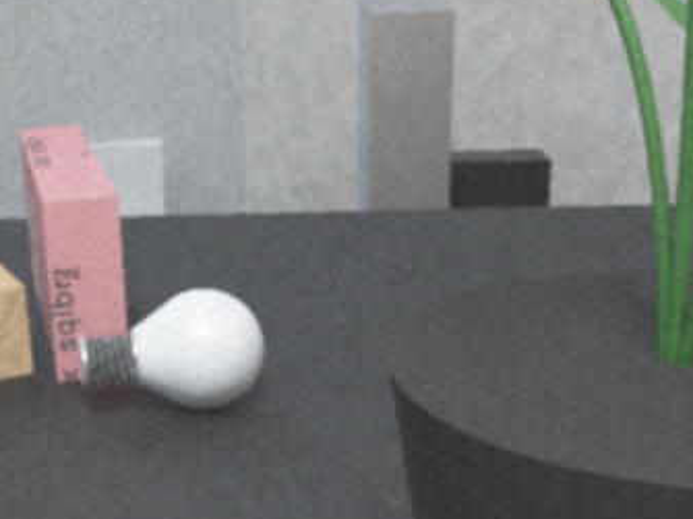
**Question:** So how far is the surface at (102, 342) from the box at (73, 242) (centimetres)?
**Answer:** 6.1 centimeters

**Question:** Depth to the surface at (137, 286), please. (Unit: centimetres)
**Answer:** 78.5 centimeters

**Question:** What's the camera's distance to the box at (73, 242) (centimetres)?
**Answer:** 61.5 centimeters

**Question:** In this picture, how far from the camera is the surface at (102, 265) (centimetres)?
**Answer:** 62.2 centimeters

